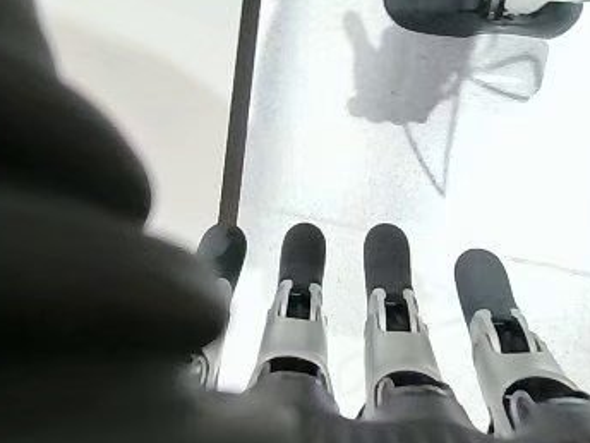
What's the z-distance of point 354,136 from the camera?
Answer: 565 mm.
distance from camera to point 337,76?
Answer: 563 mm.
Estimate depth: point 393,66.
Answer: 545 mm.
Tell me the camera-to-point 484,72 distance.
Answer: 521 mm.
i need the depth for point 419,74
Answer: 539 mm.
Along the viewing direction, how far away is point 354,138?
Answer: 565 mm.
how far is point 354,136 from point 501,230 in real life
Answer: 185 mm.
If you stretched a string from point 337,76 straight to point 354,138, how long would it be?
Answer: 70 mm.
